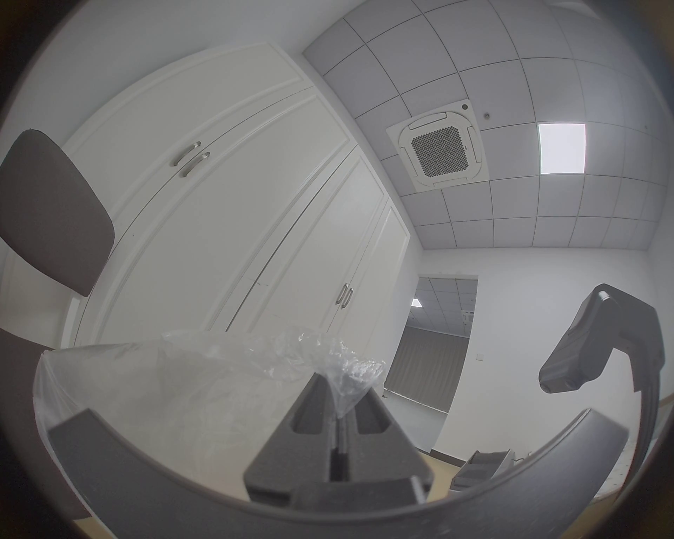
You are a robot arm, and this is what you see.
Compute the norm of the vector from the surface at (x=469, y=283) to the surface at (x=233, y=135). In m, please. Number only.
3.72
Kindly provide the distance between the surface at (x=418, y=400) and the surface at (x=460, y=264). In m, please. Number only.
5.47
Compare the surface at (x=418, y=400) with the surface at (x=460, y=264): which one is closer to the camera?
surface at (x=460, y=264)
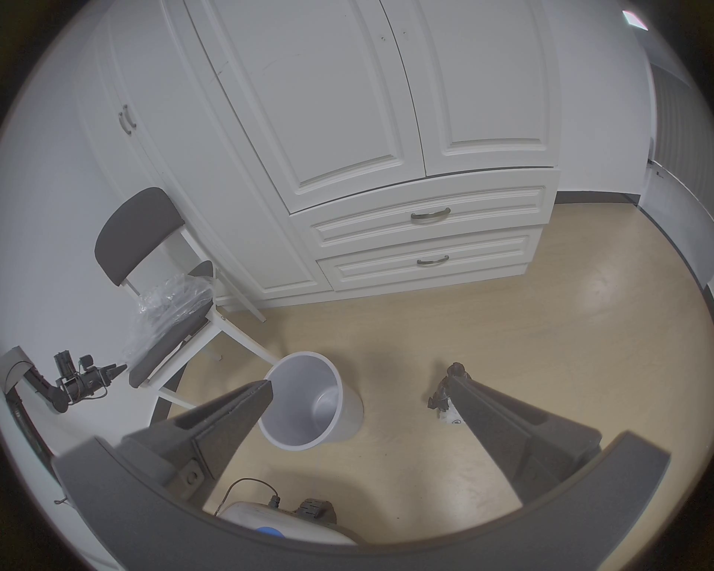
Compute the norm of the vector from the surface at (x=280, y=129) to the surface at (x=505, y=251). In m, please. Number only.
0.76
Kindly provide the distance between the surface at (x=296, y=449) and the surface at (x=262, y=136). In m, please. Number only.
0.70
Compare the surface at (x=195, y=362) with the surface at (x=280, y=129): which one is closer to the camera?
surface at (x=280, y=129)
